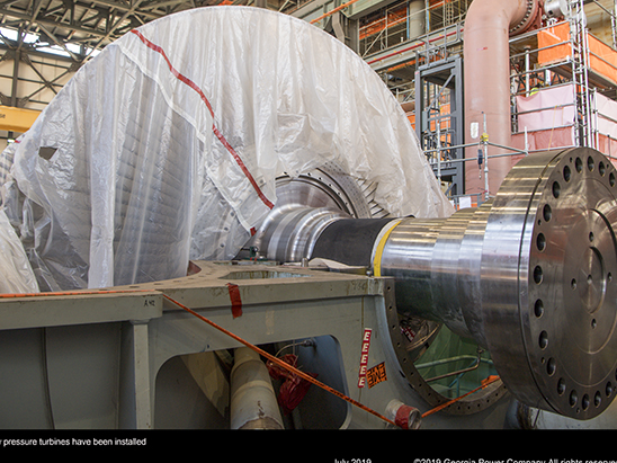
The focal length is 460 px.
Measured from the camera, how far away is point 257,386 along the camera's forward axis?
137cm

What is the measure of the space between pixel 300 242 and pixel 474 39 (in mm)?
4495

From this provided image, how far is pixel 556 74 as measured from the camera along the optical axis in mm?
6982

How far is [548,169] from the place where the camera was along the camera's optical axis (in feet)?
3.49

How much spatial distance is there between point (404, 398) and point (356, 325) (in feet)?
1.06

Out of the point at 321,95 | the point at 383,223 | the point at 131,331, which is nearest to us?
the point at 131,331

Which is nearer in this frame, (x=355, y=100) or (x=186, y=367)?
(x=186, y=367)

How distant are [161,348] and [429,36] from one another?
9.86 m

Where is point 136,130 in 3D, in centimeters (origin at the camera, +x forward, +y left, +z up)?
(209, 77, 46)

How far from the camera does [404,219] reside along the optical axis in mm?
1794

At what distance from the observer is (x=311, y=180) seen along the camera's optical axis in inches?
106

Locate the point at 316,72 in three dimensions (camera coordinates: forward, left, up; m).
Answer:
(2.60, -0.05, 0.89)

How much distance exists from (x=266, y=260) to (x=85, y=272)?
98 centimetres

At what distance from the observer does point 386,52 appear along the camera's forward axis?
10.3 m

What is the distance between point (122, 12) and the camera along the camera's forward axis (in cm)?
1173

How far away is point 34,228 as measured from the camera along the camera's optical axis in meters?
2.25

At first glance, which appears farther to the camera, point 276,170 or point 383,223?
point 276,170

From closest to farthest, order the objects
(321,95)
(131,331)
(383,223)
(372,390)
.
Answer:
(131,331) < (372,390) < (383,223) < (321,95)

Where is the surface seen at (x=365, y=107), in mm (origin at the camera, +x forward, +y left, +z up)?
(2855, -353, 768)

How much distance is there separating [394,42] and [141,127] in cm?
1149

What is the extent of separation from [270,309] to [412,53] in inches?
384

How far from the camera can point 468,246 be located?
118cm

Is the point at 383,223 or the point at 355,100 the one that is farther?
the point at 355,100
